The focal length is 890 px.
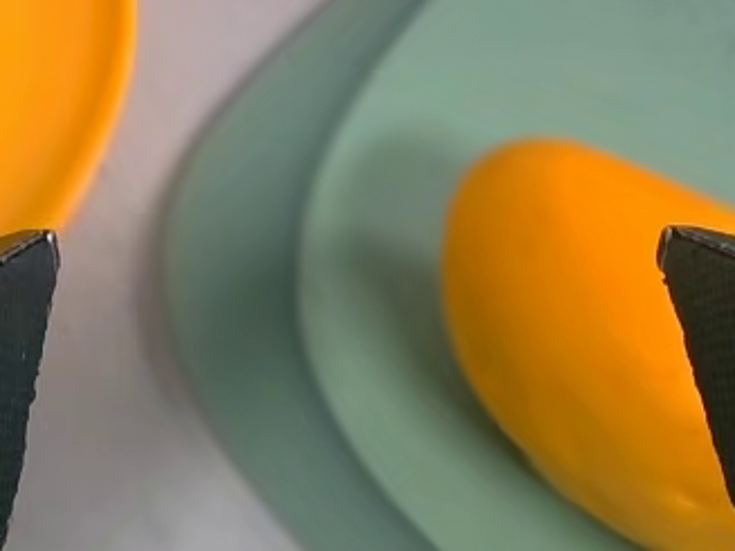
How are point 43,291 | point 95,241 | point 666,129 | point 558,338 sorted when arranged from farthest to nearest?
point 666,129
point 95,241
point 558,338
point 43,291

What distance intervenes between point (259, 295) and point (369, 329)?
22 millimetres

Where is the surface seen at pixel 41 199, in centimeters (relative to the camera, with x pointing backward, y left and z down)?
(-16.0, 6.1, -1.4)

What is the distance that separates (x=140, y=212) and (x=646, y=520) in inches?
4.22

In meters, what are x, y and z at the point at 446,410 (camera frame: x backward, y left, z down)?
(-0.172, -0.014, 0.025)

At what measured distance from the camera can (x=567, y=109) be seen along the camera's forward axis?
0.211 meters

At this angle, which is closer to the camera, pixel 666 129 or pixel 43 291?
pixel 43 291

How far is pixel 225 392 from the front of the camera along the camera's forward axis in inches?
6.55

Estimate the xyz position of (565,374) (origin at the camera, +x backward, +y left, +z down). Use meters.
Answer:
(-0.140, -0.030, 0.015)

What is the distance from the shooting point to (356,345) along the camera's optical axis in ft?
0.564

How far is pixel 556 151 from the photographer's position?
15.0cm

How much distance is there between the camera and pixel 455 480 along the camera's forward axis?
167mm

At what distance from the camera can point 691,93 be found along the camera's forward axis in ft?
0.736

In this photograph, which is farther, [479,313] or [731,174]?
[731,174]

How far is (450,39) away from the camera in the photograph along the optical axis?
0.686 feet

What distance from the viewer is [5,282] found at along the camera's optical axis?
0.276 ft

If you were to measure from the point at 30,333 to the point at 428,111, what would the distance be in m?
0.126

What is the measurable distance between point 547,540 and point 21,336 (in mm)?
111

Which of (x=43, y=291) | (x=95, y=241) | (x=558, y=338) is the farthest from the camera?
(x=95, y=241)

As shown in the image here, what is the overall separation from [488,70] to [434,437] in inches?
3.50

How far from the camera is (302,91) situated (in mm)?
194

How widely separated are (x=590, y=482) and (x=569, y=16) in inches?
4.90

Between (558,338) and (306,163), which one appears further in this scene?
(306,163)
